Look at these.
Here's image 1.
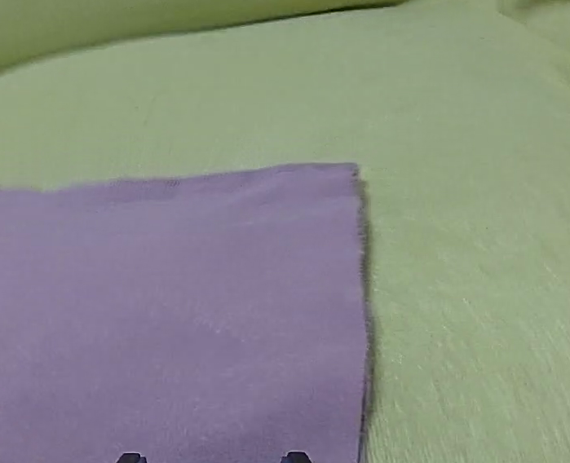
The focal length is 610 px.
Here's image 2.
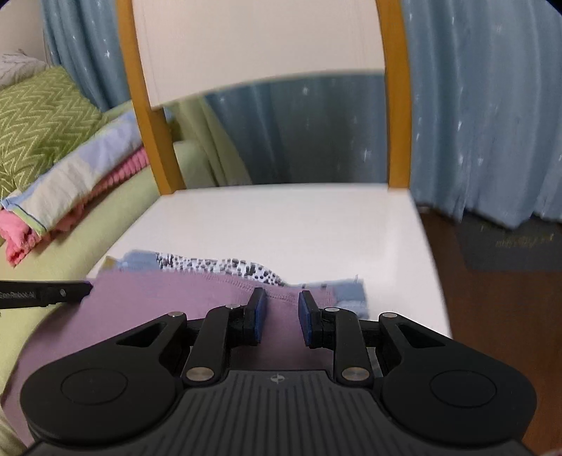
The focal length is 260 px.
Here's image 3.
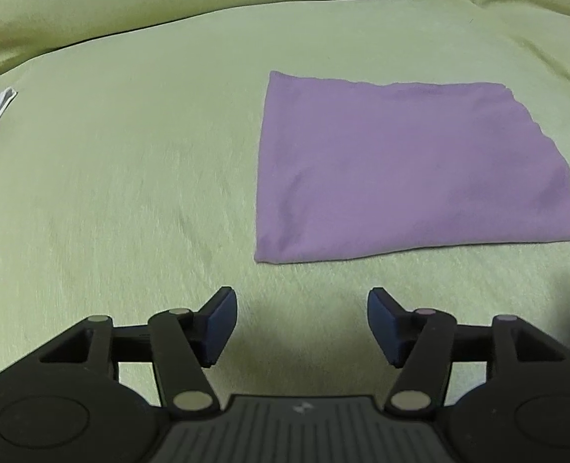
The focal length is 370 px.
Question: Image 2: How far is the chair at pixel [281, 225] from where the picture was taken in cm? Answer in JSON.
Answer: {"answer_cm": 27.8}

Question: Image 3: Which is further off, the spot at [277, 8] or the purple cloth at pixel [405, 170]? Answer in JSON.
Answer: {"answer": "spot at [277, 8]"}

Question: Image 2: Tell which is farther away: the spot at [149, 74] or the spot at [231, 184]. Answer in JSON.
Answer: {"answer": "spot at [231, 184]"}

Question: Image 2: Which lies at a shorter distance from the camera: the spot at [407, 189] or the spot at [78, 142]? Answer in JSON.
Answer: {"answer": "spot at [407, 189]"}

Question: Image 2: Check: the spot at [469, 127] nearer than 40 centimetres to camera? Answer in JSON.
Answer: {"answer": false}

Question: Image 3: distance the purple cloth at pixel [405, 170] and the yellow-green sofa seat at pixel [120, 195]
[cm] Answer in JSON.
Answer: {"answer_cm": 21.3}

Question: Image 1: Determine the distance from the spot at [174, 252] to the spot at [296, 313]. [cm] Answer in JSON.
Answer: {"answer_cm": 5.8}

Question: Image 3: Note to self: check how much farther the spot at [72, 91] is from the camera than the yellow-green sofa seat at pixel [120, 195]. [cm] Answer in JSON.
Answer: {"answer_cm": 12.4}

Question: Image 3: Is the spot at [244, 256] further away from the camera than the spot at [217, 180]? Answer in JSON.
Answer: {"answer": false}

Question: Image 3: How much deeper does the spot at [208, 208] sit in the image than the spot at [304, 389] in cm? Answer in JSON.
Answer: {"answer_cm": 7.3}

